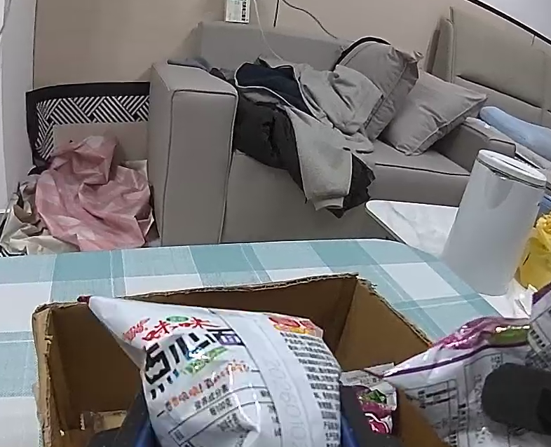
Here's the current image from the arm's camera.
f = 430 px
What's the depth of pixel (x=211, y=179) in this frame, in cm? 125.7 cm
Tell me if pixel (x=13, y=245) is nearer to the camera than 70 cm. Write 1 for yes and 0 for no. 0
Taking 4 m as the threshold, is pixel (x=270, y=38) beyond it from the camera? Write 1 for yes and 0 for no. 0
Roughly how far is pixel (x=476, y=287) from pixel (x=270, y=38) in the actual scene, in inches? 56.8 in
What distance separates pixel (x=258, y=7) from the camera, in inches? 70.7 in
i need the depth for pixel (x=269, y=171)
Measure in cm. 128.6 cm
